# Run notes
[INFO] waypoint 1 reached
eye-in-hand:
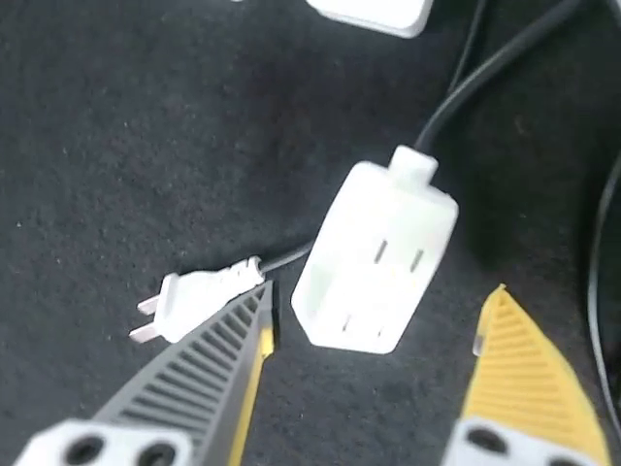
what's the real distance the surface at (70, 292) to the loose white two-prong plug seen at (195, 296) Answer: It's about 7.3 cm.
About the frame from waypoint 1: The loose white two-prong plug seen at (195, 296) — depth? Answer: It's 14.8 cm away.
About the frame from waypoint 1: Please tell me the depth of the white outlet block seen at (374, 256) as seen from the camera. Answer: About 11.3 cm from the camera.
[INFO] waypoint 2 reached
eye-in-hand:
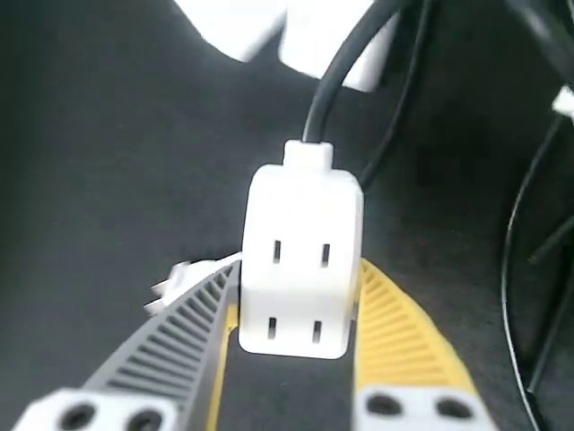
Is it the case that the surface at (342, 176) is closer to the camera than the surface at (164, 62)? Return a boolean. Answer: True
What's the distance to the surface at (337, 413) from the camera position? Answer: The camera is 17.5 cm from the surface at (337, 413).
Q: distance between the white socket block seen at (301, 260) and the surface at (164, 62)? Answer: The distance is about 12.1 cm.
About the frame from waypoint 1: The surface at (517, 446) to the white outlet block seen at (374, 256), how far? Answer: 5.3 cm or so.
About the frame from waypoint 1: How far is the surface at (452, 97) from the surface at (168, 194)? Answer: About 9.9 cm.
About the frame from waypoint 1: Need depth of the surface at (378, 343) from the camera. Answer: The surface at (378, 343) sits about 12.1 cm away.
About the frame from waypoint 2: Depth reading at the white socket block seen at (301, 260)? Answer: The camera is 10.9 cm from the white socket block seen at (301, 260).
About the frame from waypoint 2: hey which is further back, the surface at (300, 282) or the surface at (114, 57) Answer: The surface at (114, 57) is farther.
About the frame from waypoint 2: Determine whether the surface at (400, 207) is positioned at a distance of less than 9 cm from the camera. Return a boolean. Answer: False
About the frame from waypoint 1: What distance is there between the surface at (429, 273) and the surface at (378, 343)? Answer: I get 2.4 cm.
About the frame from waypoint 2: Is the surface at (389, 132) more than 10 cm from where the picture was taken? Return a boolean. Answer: True
